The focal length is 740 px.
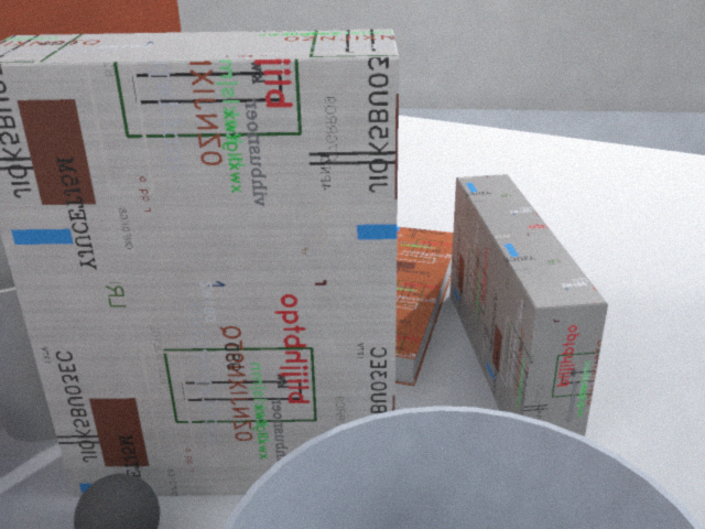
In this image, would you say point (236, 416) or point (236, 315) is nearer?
point (236, 315)

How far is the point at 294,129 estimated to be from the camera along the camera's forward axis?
0.295 m

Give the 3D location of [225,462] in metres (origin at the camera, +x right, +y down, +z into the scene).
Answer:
(-0.066, 0.102, 0.382)

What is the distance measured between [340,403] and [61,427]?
14.1 centimetres

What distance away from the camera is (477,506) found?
32.9 cm

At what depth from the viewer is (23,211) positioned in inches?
12.32

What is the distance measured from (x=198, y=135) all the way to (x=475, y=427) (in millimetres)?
165

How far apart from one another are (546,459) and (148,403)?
0.624ft

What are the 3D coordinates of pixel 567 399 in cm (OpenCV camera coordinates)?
(11.7, 7.3, 40.0)

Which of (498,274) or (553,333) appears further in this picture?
(498,274)

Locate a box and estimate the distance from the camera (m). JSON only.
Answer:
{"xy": [524, 304], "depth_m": 0.386}

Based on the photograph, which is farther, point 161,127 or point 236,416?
point 236,416

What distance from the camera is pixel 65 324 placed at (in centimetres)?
34.1

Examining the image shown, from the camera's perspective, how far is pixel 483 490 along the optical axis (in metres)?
0.324

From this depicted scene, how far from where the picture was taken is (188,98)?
289 mm

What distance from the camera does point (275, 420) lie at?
368 millimetres

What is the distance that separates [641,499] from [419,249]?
13.11 inches

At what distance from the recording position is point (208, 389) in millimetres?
359
